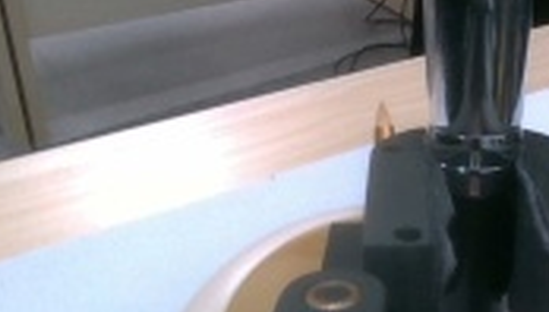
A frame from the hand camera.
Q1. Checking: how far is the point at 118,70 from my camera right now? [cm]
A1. 165.7

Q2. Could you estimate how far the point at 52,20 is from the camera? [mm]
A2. 1414

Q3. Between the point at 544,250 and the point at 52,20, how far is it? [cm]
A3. 143.9

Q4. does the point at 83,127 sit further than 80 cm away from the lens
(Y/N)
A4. Y.

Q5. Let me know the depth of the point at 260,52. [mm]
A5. 1867

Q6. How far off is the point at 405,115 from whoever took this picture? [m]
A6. 0.419

